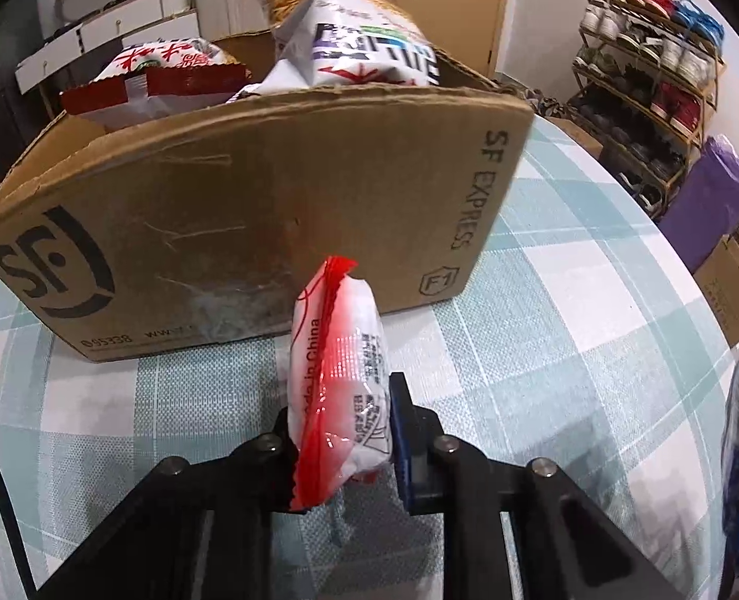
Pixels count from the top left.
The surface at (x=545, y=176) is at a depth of 22.2 centimeters.
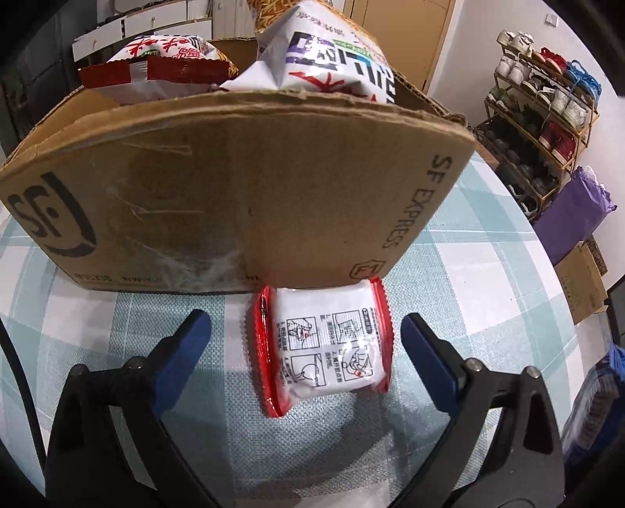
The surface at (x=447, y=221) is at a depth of 21.7 centimeters.
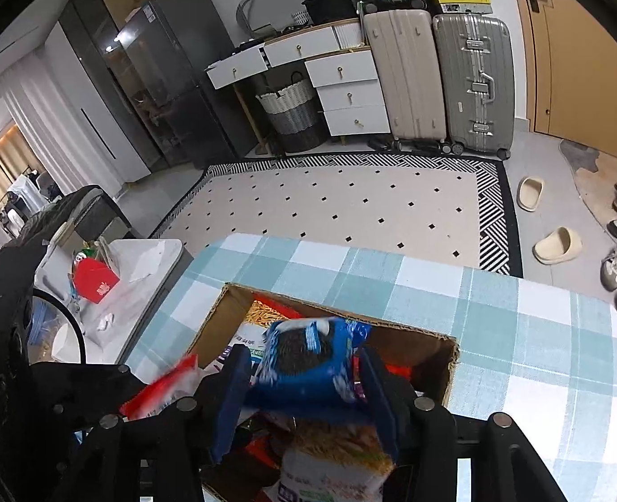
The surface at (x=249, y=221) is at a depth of 147.7 centimeters.
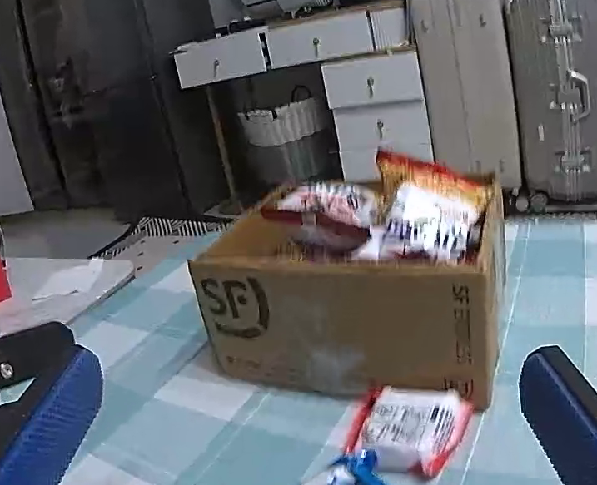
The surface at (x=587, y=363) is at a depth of 32.6 centimeters.
